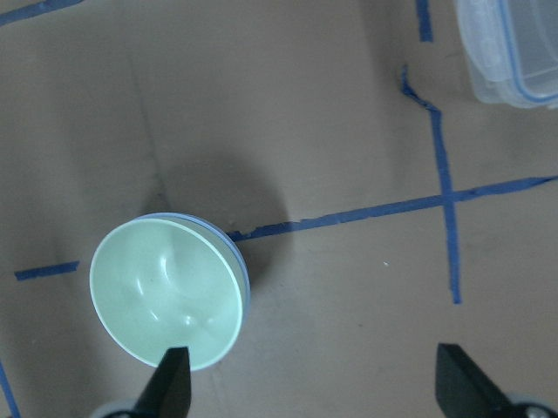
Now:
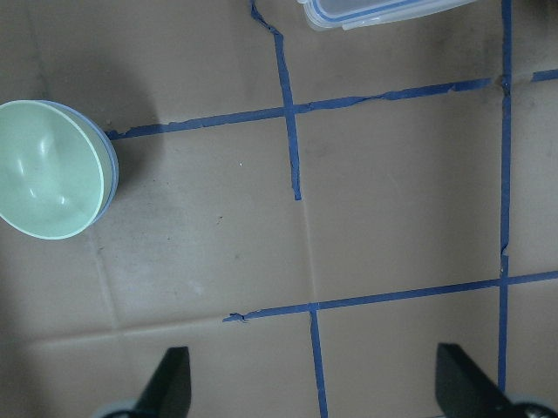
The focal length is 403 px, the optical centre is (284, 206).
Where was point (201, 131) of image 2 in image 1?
[339, 228]
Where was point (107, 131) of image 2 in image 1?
[230, 232]
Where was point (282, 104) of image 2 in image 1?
[438, 192]
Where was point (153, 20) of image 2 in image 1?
[284, 105]
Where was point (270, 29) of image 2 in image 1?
[426, 105]
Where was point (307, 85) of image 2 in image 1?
[470, 168]
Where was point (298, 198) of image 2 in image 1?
[457, 301]
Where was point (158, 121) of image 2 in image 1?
[288, 219]
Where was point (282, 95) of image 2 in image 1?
[440, 181]
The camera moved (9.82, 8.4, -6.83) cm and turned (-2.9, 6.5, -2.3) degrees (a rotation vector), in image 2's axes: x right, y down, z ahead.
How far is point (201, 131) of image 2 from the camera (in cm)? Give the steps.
Same point in image 1: (339, 228)
Lens distortion: small
Without the rotation = (339, 228) rotated by (2.9, -6.5, 2.3) degrees = (292, 209)
Parallax in x = 292 - 201 = 91 px
Pixels from centre = 292 - 284 = 8 px
Depth = (focal length * move right - pixels from centre * move ahead) / parallax = (403 * 9.82 - 8 * (-6.83)) / 91 = (3957.46 - (-54.64)) / 91 = 4012.1 / 91 = 44.1 cm
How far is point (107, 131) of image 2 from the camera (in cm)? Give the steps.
Same point in image 1: (230, 232)
Lens distortion: small
Without the rotation = (230, 232) rotated by (2.9, -6.5, 2.3) degrees = (182, 209)
Parallax in y = 209 - 131 = 78 px
Pixels from centre = 209 - 206 = 3 px
Depth = (focal length * move down - pixels from centre * move ahead) / parallax = (403 * 8.4 - 3 * (-6.83)) / 78 = (3385.2 - (-20.49)) / 78 = 3405.69 / 78 = 43.7 cm
